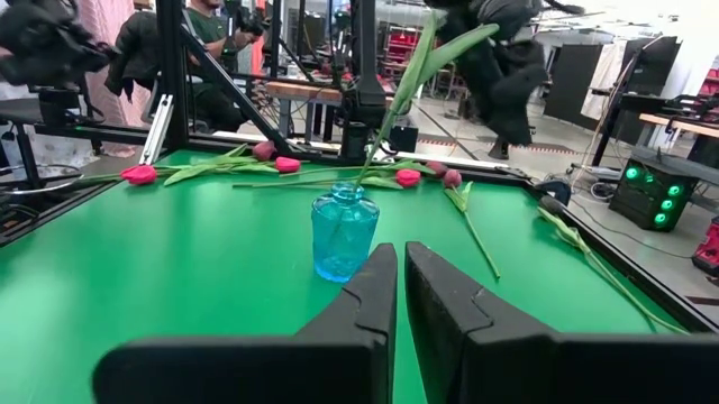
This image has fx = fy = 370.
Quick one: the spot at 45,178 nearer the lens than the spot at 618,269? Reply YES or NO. NO
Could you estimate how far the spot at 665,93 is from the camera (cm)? 356.9
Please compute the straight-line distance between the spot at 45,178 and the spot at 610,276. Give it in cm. 286.5
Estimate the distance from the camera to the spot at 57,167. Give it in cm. 245.7
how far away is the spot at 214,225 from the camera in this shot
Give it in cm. 47.3
